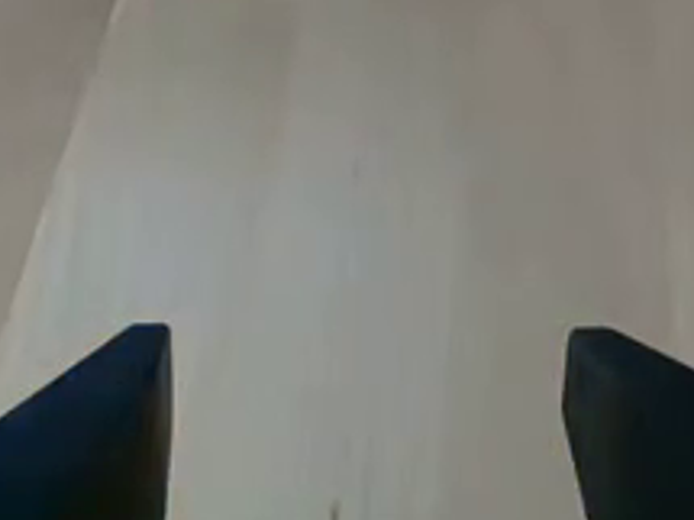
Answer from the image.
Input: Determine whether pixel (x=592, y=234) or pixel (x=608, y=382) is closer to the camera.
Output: pixel (x=608, y=382)
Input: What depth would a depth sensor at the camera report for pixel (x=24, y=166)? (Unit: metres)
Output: approximately 0.229m
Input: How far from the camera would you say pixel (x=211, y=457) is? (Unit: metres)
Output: approximately 0.202m
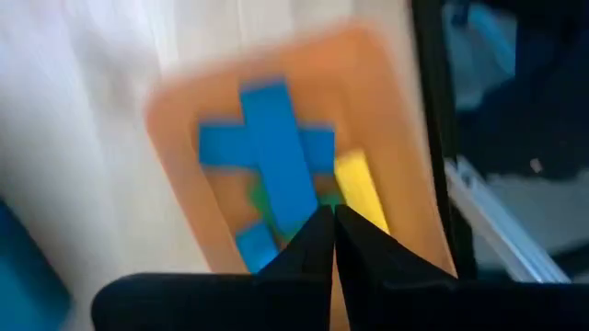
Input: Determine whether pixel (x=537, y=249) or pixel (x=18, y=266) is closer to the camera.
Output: pixel (x=18, y=266)
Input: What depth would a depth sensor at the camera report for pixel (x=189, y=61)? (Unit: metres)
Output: approximately 0.181m
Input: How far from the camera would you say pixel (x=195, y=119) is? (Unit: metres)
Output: approximately 0.184m
